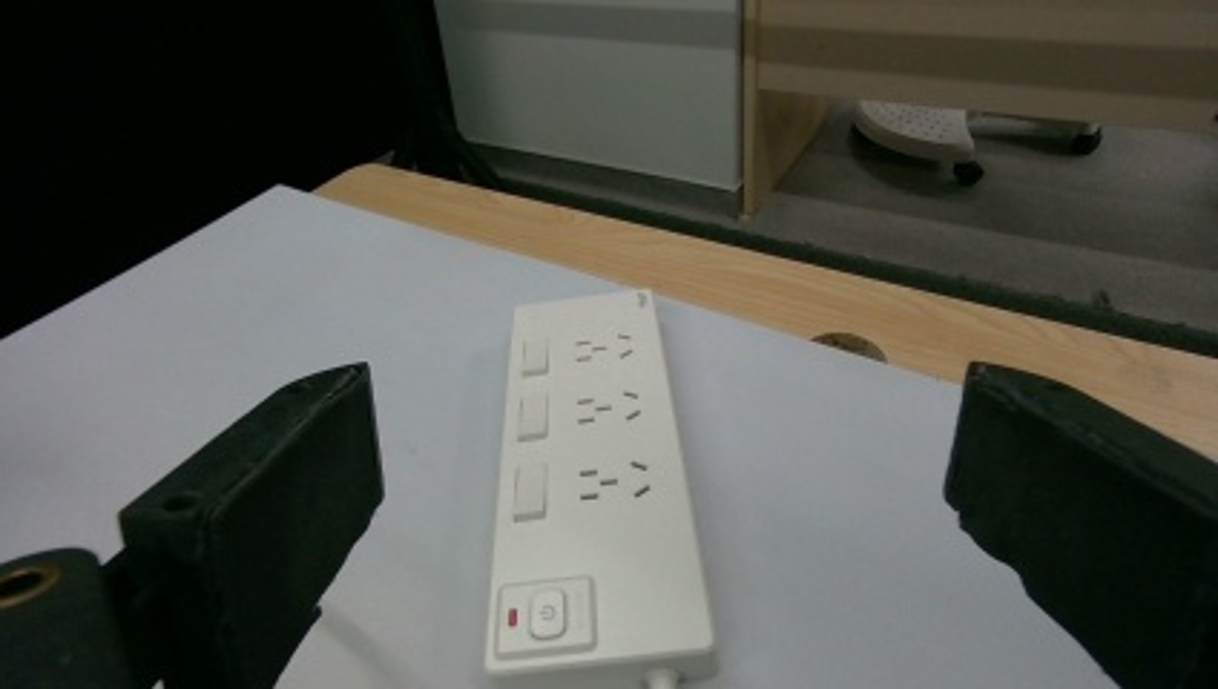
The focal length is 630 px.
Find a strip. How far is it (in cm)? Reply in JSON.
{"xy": [598, 486], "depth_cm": 27.5}
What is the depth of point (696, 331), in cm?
37.9
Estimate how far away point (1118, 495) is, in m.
0.067
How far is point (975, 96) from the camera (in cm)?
117.2
